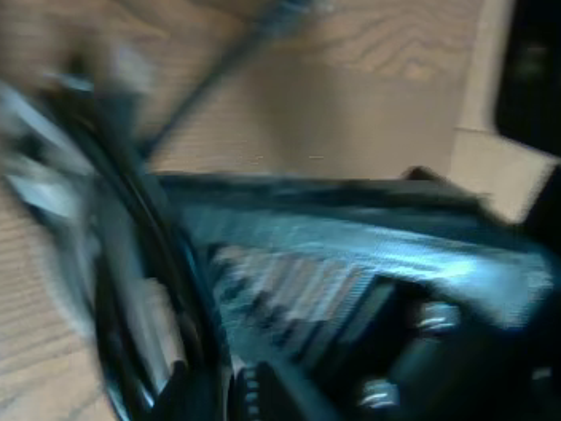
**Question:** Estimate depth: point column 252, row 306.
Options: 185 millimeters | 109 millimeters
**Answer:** 109 millimeters

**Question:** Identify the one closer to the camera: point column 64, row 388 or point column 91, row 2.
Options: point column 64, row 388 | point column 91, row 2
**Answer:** point column 91, row 2

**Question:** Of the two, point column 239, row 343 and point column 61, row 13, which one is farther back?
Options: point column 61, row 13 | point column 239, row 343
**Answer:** point column 61, row 13

